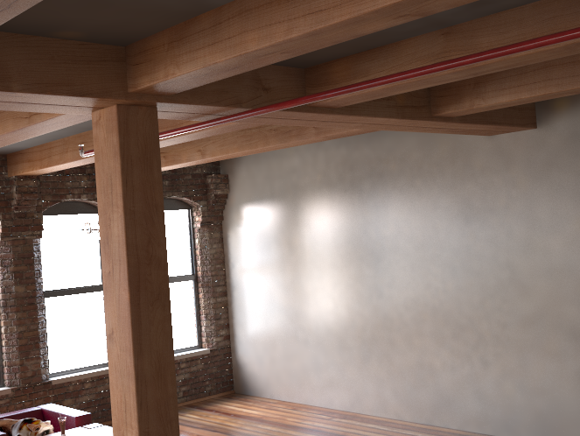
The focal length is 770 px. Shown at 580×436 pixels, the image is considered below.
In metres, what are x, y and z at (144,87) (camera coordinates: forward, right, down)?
(4.29, -0.81, -0.73)

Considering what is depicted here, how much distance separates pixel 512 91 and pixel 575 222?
208 cm

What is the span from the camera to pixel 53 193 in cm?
928

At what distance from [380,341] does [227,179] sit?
3.32 meters

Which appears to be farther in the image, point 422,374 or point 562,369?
point 422,374

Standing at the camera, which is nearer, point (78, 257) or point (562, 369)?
point (562, 369)

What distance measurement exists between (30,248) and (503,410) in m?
5.59

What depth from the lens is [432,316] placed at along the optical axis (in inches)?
340

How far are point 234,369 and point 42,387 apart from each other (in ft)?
9.68

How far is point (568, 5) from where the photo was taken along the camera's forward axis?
406 cm

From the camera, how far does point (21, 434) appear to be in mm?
7291

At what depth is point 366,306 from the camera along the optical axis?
9.29 metres

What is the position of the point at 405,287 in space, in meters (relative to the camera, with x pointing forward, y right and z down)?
(8.88, 1.31, 0.79)

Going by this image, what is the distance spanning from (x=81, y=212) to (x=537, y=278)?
217 inches

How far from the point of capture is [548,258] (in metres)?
7.64

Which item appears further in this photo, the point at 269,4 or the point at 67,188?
the point at 67,188

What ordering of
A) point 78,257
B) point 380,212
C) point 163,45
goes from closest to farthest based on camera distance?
point 163,45
point 380,212
point 78,257

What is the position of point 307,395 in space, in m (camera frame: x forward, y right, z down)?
(10.07, 0.22, 2.29)

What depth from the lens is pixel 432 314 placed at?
8.63 meters

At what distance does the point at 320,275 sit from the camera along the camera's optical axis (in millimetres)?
9810

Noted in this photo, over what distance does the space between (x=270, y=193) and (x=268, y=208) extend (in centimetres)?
22

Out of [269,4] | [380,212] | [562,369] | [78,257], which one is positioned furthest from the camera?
[78,257]

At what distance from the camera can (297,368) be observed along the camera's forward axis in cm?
1017
